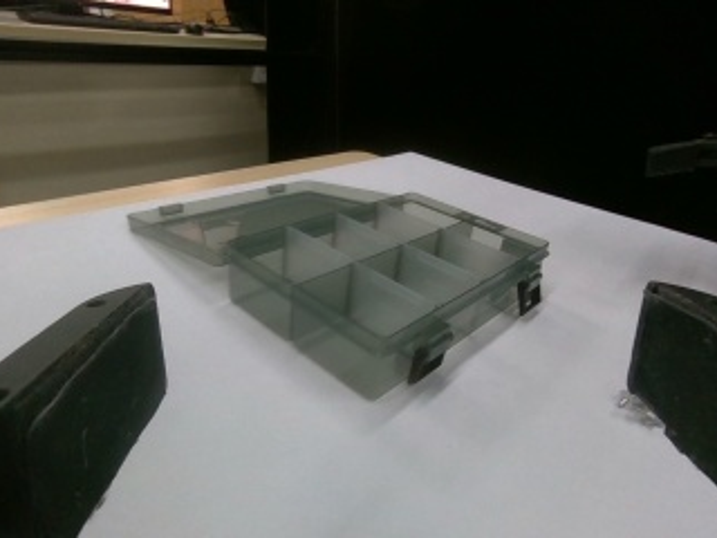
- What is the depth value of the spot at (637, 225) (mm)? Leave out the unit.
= 551
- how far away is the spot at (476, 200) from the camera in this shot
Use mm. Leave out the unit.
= 565
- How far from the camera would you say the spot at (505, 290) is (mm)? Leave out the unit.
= 320
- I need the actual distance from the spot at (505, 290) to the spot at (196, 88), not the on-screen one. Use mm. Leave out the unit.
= 1640
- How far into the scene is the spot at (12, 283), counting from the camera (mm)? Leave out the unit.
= 302
